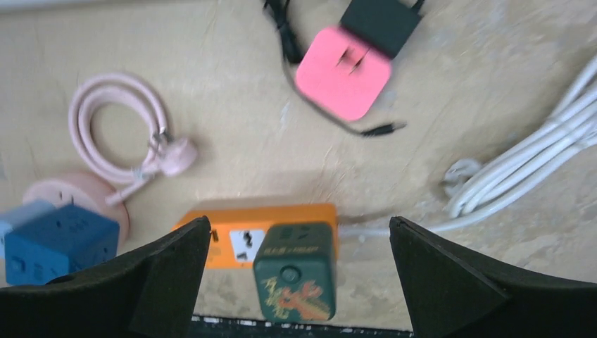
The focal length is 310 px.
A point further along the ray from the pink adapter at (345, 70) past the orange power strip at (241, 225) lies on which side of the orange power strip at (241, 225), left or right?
left
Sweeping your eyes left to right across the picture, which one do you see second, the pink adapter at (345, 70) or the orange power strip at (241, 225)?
the pink adapter
